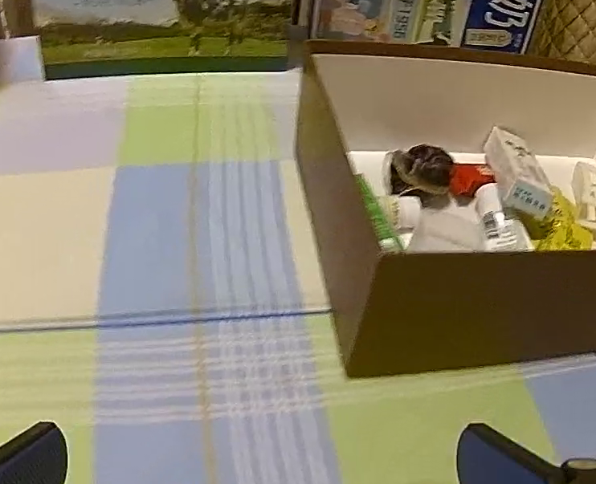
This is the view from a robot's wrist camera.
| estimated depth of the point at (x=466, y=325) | 36.3 centimetres |
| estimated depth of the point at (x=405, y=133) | 55.5 centimetres |
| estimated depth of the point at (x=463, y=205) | 52.7 centimetres |
